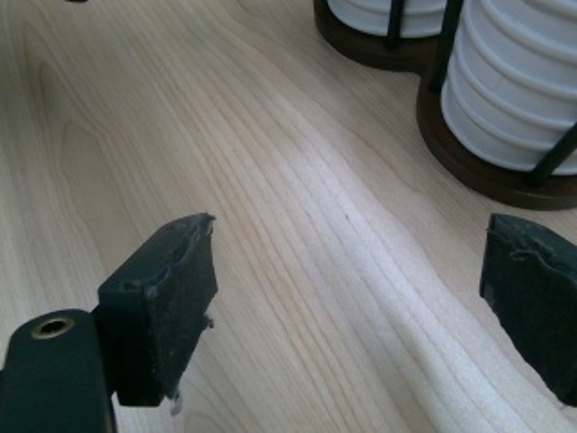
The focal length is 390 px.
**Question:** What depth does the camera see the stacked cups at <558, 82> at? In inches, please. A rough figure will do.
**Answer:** 5

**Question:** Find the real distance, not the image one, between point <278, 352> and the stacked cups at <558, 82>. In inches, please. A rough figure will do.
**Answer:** 5

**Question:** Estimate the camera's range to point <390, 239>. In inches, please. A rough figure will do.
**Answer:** 7

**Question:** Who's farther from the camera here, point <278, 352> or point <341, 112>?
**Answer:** point <341, 112>

